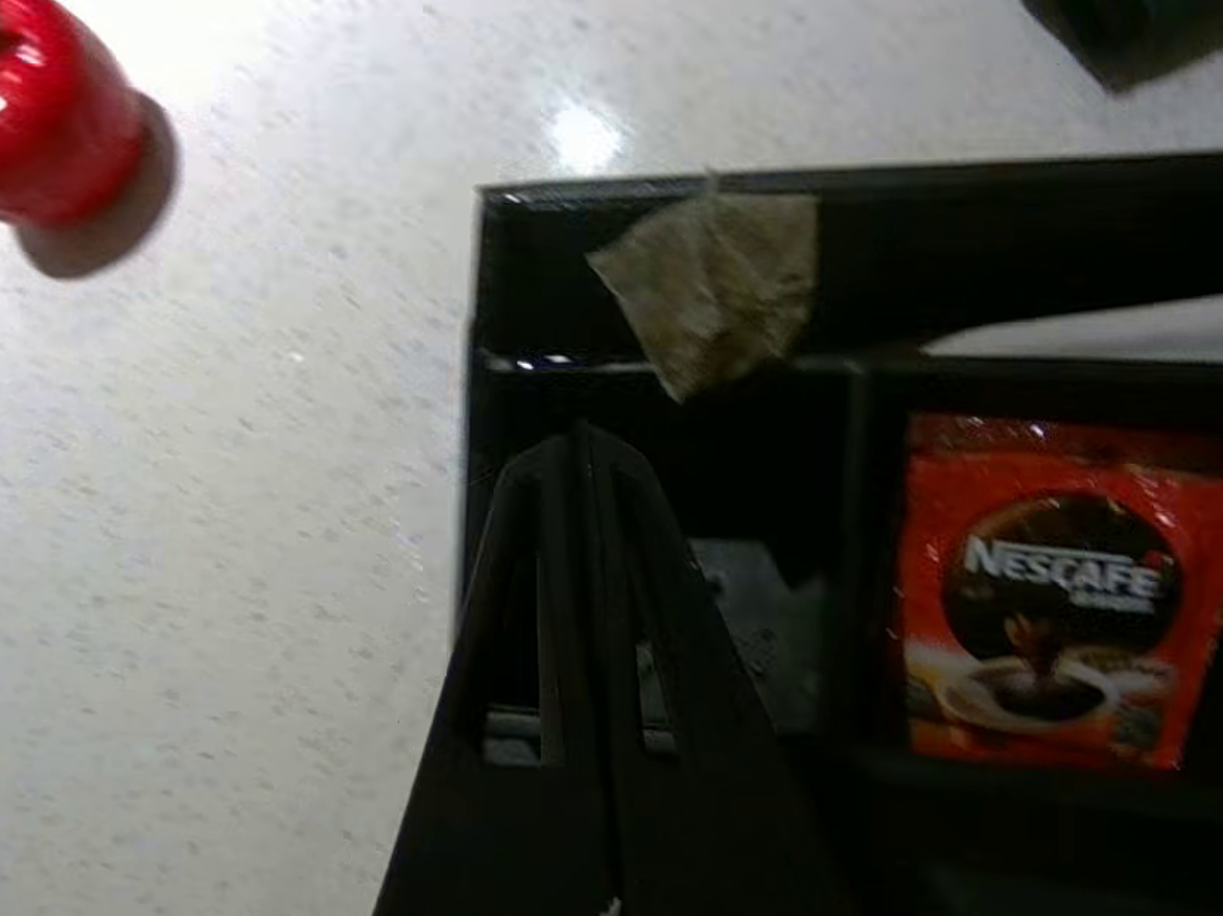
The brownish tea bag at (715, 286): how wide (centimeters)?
4.0 cm

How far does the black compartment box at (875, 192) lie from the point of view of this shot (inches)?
7.2 in

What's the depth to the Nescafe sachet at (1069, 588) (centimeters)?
19.8 cm

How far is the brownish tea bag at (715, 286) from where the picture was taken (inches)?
7.2 in

